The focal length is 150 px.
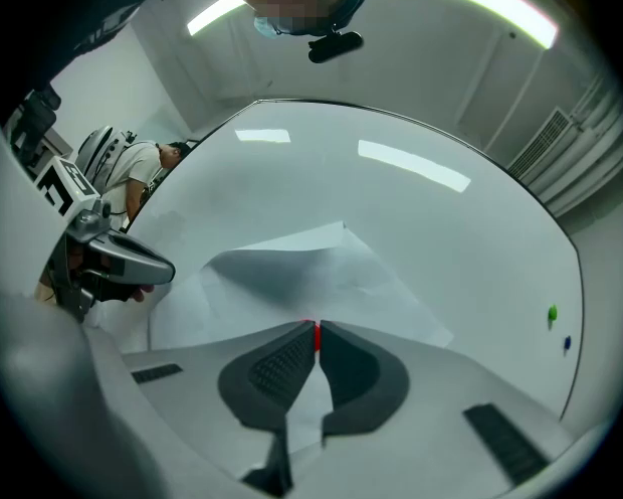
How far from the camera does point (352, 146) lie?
20.6 cm

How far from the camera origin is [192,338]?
12.7 cm

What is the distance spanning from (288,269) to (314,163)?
0.154 meters

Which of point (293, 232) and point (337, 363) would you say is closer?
point (337, 363)

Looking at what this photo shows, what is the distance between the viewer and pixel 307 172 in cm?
19.3

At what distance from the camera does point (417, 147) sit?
19.5 cm

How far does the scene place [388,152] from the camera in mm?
194

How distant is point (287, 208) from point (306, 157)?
0.323ft

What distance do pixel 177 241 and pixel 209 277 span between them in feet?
0.311

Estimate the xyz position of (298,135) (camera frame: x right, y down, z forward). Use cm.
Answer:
(-2.4, -20.6, 23.6)

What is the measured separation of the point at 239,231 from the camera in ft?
0.558

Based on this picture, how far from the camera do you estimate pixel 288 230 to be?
0.531 feet

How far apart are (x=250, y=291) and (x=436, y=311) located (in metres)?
0.179

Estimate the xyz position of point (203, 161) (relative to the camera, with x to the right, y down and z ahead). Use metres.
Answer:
(-0.227, -0.182, 0.252)

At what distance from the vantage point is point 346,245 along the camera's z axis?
14.6 cm

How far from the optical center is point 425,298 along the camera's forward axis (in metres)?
0.118

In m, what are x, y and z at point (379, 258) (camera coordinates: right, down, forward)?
(0.065, 0.008, 0.138)

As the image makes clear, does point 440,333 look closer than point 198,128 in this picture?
Yes

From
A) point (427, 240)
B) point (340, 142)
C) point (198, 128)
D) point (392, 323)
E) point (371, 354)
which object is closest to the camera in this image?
point (371, 354)

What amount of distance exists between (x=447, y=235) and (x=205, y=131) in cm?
337.9

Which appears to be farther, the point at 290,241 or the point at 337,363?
the point at 290,241

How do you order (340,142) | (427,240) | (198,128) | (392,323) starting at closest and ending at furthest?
(392,323) < (427,240) < (340,142) < (198,128)

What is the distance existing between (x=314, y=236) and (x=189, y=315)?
0.542ft
